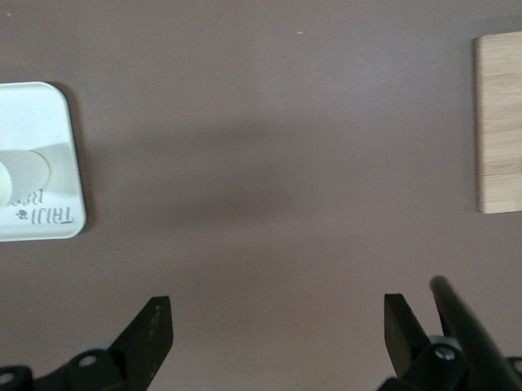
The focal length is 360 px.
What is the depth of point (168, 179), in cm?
51.0
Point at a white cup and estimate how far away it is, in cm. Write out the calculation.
Position in the image: (23, 169)
Edges: (25, 150), (25, 197)
Span in the image = 197 - 150 = 47 px
True span ≈ 6.6 cm
Depth = focal length × true span / span in the image = 360 × 6.6 / 47 = 50.6 cm
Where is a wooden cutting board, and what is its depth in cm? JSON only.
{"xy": [509, 59], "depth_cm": 46.1}
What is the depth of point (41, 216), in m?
0.520
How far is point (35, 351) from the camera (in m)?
0.561
